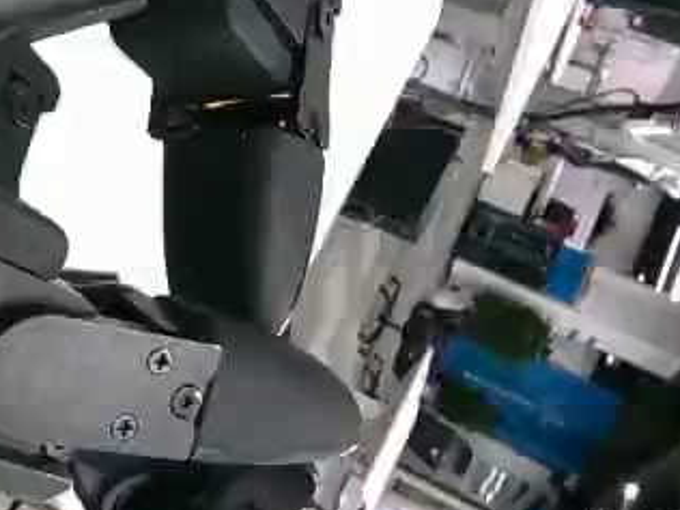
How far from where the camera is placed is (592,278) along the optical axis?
15.890 ft

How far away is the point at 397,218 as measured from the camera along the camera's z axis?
8.227 ft

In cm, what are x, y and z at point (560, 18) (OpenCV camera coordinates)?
(39.1, -43.0, 157.1)

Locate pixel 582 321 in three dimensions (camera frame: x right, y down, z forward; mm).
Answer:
(1280, 352, 4836)

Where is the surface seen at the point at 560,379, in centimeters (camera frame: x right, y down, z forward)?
(120.2, 68.9, 499.8)

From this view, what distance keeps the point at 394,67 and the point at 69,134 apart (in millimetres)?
513

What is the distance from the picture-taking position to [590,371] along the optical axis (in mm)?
5002

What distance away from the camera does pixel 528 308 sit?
492.2 cm

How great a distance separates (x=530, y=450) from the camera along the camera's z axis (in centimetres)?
507.3

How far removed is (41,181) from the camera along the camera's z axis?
12.13 inches

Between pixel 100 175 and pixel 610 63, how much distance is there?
4.082 meters

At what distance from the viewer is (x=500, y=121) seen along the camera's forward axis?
4.837 feet

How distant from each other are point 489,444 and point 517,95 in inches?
154.32

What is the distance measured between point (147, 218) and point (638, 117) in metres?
2.070

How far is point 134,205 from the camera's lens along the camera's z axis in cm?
39.1

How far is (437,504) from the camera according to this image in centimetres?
517.0
